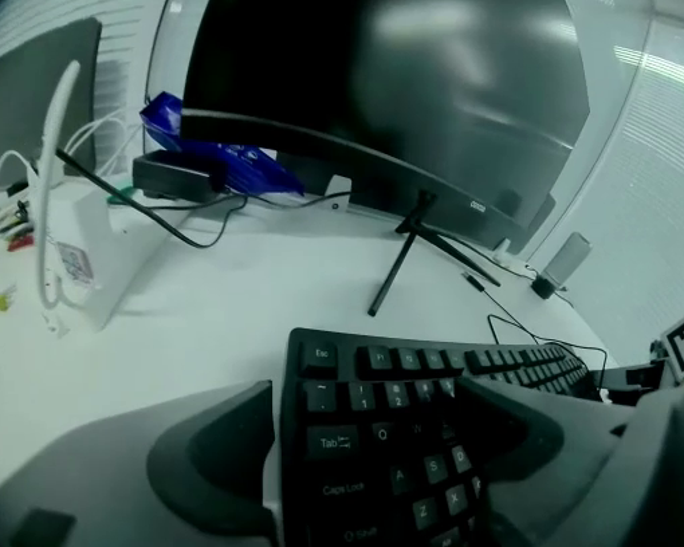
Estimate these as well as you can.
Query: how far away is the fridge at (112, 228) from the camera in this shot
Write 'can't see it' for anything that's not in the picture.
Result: can't see it
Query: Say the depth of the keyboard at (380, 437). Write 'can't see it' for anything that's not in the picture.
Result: Around 6.3 cm
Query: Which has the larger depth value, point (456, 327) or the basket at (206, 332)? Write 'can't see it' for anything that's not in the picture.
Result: can't see it
